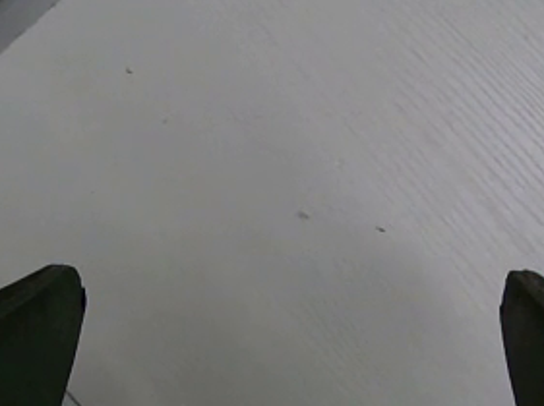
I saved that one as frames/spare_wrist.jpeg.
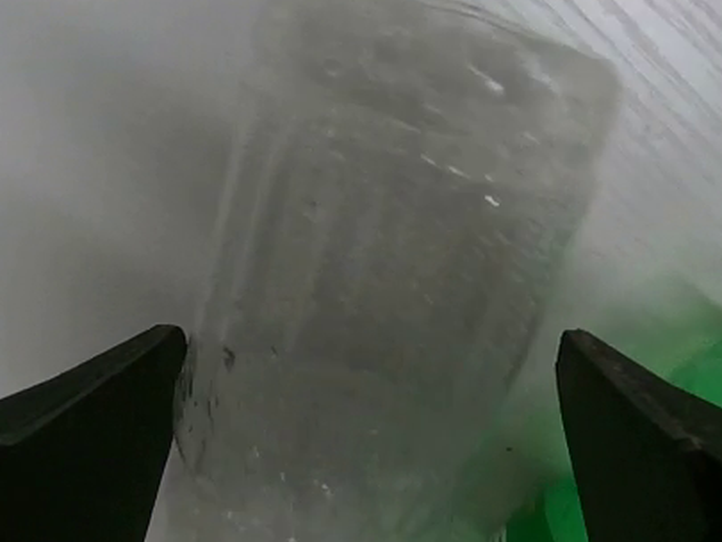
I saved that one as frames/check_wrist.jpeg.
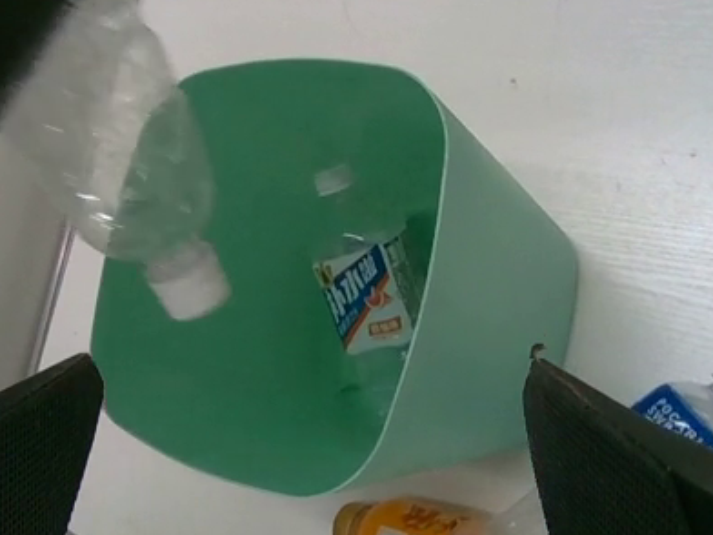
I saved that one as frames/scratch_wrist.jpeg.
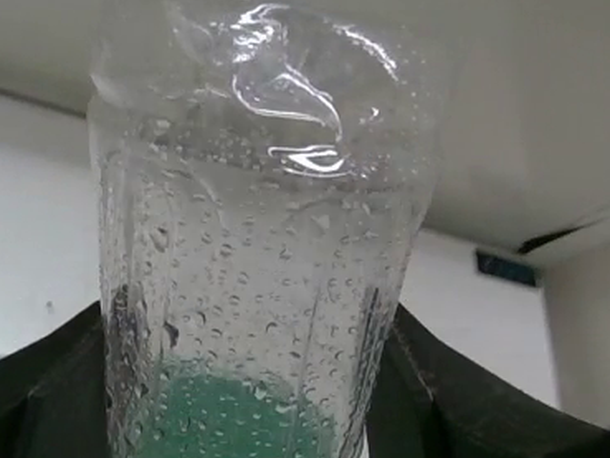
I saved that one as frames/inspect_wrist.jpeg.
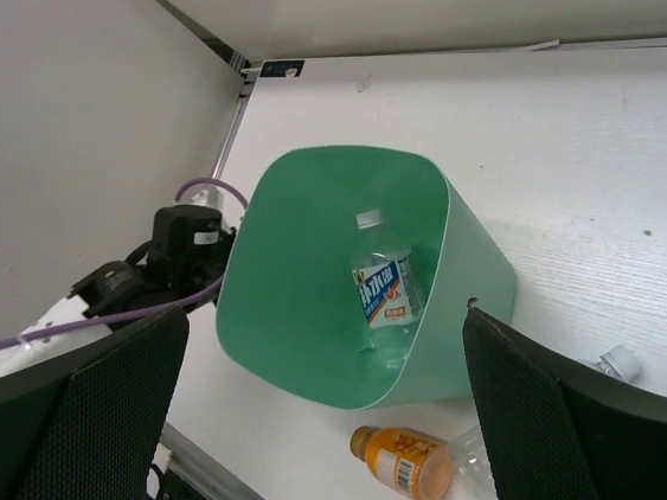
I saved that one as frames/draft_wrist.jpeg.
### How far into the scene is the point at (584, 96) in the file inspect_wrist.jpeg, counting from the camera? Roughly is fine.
around 57 cm

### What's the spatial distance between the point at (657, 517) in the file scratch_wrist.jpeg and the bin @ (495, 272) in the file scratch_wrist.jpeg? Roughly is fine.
around 27 cm

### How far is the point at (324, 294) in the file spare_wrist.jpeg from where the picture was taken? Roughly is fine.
around 34 cm

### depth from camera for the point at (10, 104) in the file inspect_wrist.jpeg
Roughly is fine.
around 54 cm

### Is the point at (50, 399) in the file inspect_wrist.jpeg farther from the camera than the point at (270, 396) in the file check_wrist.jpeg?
no

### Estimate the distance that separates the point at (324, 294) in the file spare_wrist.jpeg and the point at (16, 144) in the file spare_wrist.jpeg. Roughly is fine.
around 16 cm

